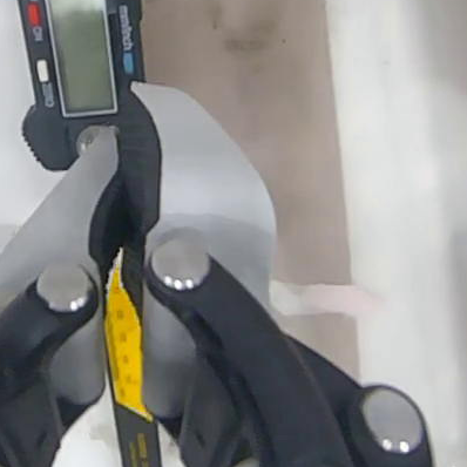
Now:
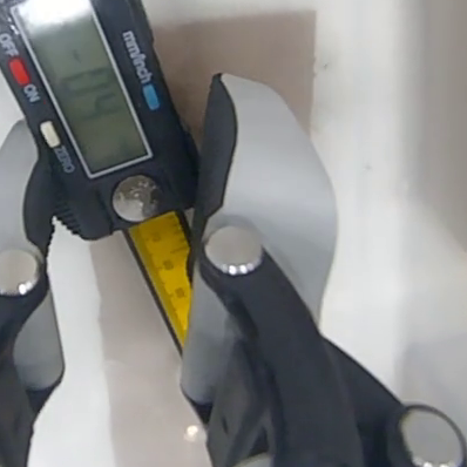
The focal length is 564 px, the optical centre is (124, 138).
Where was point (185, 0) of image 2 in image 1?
out of view
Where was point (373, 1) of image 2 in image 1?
out of view
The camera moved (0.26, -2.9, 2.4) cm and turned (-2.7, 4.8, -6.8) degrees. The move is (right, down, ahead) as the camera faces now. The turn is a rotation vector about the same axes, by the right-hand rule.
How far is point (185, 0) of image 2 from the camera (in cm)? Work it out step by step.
In image 1: out of view, so can't triangulate
Estimated depth ~ 12.0 cm
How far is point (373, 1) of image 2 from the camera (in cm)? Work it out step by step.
In image 1: out of view, so can't triangulate
Estimated depth ~ 12.2 cm
